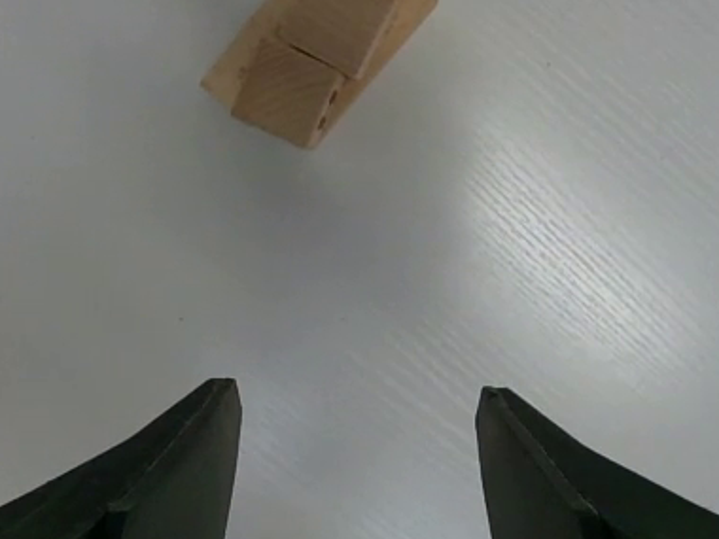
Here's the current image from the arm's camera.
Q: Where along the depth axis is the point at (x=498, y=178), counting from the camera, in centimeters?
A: 30.2 cm.
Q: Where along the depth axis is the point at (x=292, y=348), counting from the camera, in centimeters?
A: 32.1 cm.
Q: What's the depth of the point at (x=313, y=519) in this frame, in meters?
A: 0.335 m.
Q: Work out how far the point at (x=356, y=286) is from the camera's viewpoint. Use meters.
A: 0.314 m.
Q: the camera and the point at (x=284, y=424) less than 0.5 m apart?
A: Yep.
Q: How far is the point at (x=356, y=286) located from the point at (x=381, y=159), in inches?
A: 2.1 in.
